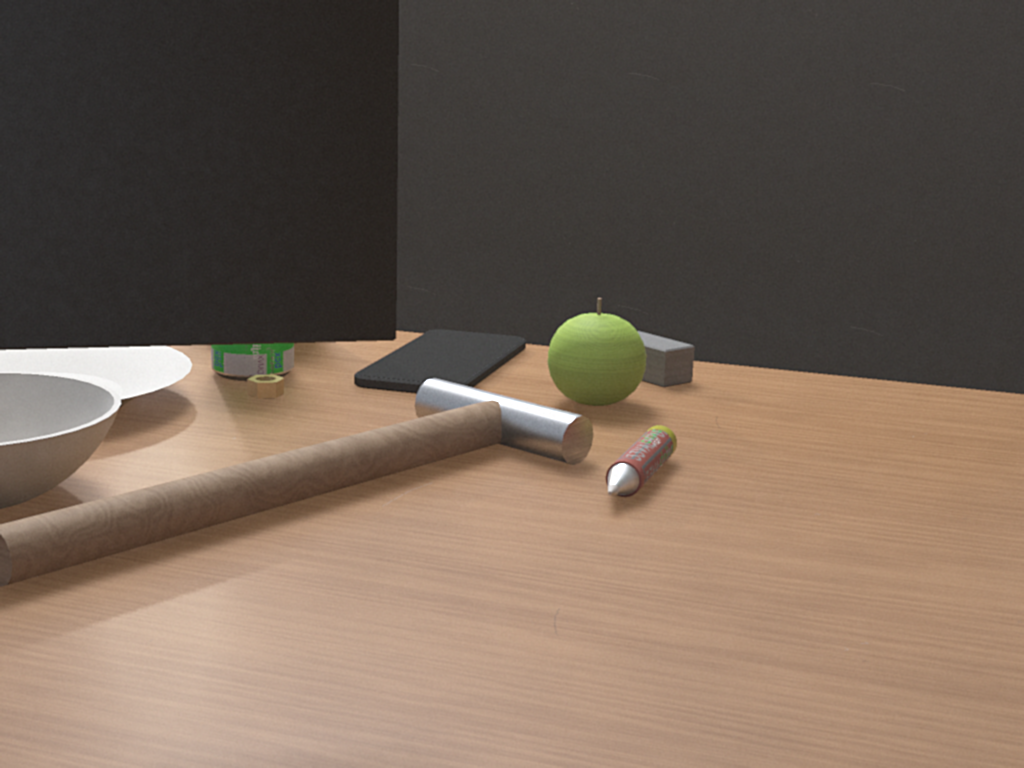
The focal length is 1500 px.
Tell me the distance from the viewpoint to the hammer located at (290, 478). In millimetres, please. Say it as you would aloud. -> Seven hundred eight millimetres.
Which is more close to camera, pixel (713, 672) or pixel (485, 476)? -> Pixel (713, 672).
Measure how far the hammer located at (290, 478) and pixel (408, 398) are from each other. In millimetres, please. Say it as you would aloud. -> Two hundred twenty-four millimetres.
